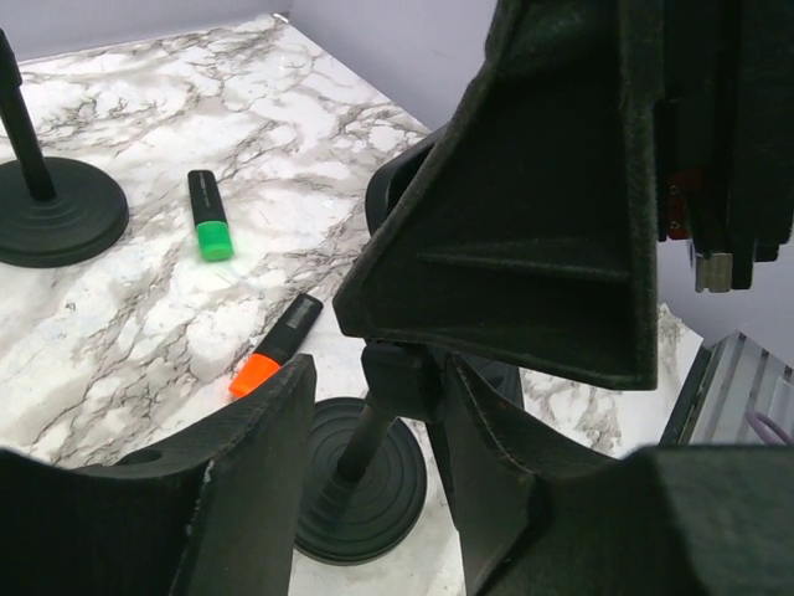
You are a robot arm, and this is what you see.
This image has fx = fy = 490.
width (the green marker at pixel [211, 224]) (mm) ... 26
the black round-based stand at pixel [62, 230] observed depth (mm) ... 372
